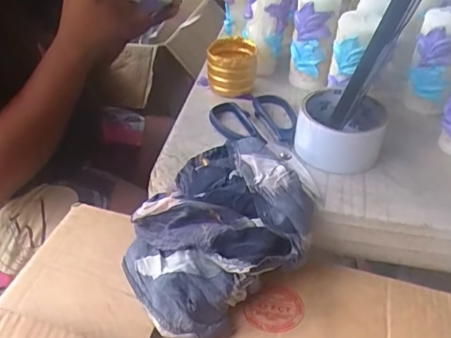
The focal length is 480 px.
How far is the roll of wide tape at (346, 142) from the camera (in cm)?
47.4
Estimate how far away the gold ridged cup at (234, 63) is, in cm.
56.6
